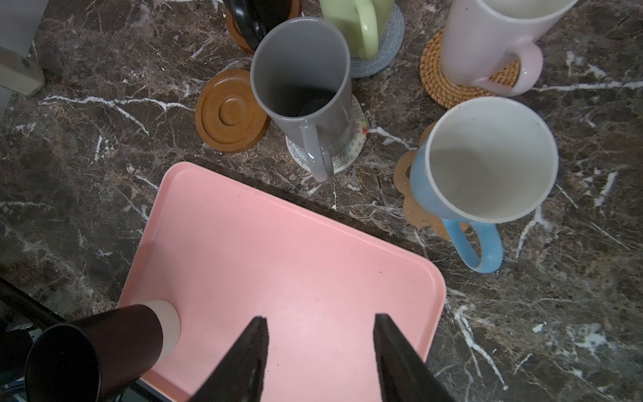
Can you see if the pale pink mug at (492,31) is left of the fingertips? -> No.
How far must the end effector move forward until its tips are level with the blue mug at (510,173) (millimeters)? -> About 109mm along the axis.
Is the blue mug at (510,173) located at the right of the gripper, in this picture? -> Yes.
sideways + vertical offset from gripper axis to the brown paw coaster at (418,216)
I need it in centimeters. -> The alignment correction needed for the brown paw coaster at (418,216) in the end effector's frame is 11.0cm to the right and 4.3cm down.
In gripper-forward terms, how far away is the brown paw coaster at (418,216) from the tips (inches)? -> That'd be 6.3in.
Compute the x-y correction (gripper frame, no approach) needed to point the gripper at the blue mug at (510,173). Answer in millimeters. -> The sideways and vertical offset from the gripper's axis to the blue mug at (510,173) is 151mm to the right and 25mm up.
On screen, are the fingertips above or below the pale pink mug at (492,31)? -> The fingertips appear below the pale pink mug at (492,31) in the picture.
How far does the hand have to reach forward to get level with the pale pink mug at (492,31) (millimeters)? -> 150mm.
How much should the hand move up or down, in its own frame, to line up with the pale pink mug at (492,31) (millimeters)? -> The up/down move of the end effector in its own frame that lines it up with the pale pink mug at (492,31) is 119mm up.
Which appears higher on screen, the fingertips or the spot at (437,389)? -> The fingertips are higher in the image.
